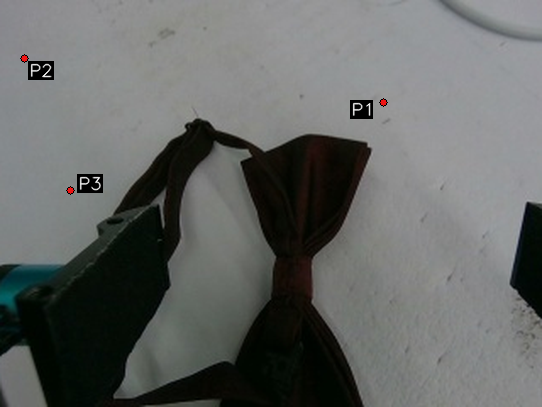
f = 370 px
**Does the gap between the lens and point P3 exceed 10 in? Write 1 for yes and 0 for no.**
0

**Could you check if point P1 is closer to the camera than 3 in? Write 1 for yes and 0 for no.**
0

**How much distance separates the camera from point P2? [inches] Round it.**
8

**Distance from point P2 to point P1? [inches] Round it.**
7

